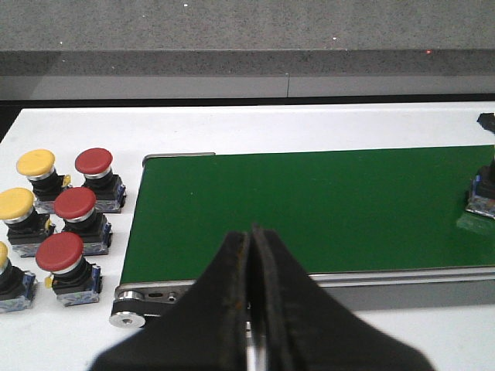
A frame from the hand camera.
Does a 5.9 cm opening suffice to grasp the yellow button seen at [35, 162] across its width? Yes.
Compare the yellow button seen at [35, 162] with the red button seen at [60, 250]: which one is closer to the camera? The red button.
